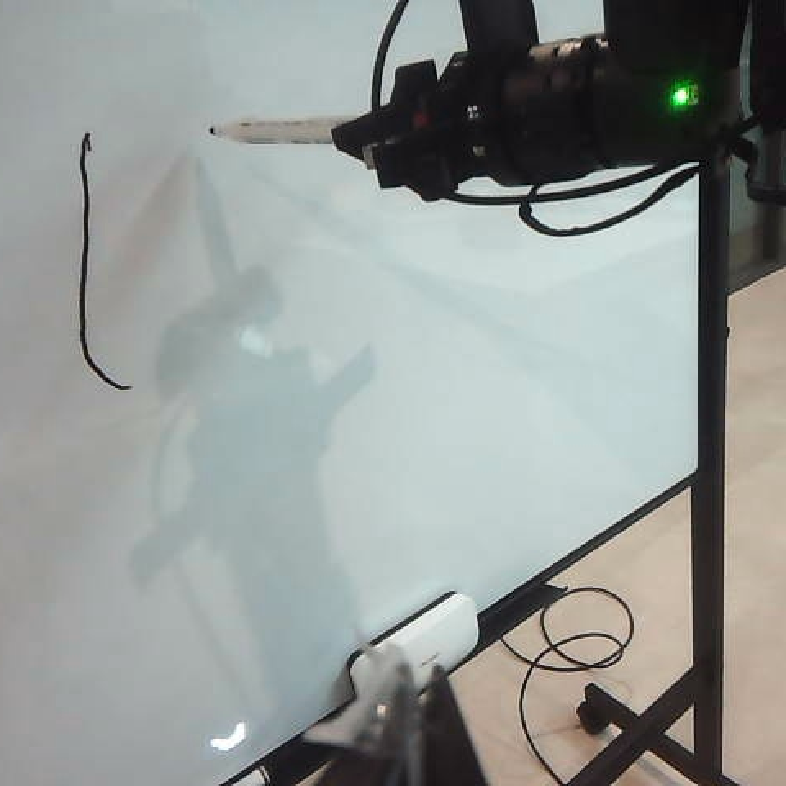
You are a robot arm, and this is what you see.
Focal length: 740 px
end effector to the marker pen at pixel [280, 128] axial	39cm.
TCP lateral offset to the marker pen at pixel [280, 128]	Left 11cm.
